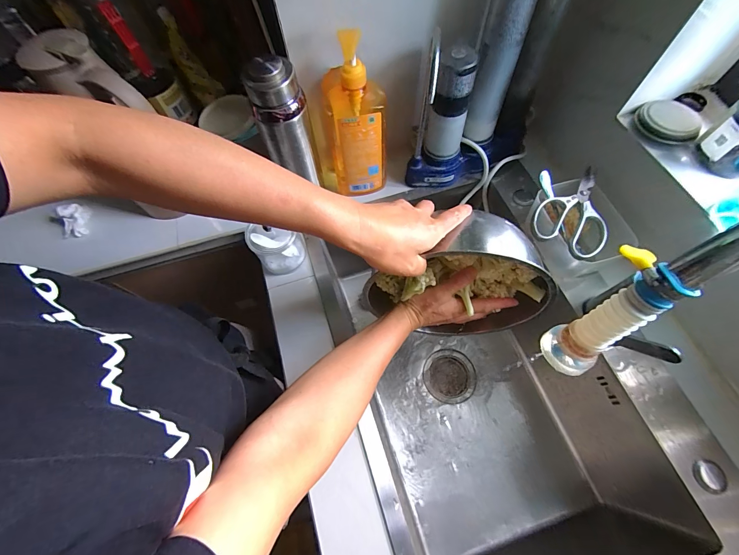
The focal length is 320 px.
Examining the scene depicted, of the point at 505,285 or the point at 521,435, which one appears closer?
the point at 505,285

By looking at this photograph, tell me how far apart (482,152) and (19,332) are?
638 millimetres

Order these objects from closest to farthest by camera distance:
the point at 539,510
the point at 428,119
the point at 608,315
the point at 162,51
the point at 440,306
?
1. the point at 608,315
2. the point at 440,306
3. the point at 428,119
4. the point at 539,510
5. the point at 162,51

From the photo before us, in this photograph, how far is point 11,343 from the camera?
167mm

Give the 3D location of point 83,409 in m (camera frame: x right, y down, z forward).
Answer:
(-0.168, 0.077, 0.190)

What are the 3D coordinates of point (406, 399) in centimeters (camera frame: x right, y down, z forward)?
(7.6, 24.8, 66.0)

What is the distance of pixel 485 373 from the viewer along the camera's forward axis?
2.226ft

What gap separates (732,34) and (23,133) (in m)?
0.76

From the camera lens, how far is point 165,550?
0.587 feet

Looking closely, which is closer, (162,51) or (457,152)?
(457,152)

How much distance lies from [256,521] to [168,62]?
81.5 centimetres

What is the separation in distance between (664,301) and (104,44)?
34.47 inches

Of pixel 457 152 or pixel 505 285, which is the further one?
pixel 457 152

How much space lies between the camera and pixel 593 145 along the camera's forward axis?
1.741 ft

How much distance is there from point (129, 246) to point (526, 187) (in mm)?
771

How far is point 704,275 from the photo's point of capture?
212mm

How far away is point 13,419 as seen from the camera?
160 mm

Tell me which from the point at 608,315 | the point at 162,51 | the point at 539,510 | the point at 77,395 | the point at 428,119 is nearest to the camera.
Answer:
the point at 77,395

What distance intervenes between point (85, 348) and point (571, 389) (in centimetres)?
67.1

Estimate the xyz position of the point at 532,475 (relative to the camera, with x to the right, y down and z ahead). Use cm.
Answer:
(30.5, 37.0, 60.6)

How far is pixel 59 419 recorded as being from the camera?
0.581 feet

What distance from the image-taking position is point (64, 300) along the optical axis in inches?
8.67

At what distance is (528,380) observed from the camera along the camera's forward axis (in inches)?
25.75
